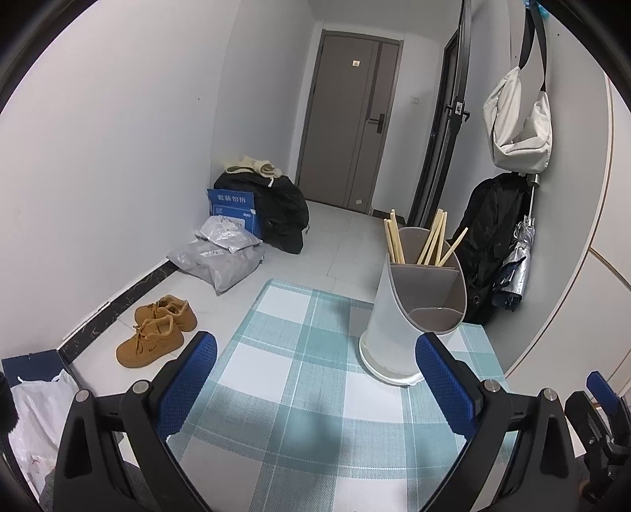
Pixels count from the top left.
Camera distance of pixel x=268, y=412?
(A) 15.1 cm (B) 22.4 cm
B
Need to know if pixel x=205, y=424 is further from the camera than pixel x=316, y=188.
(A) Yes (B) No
B
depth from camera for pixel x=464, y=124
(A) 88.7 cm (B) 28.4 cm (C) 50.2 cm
A
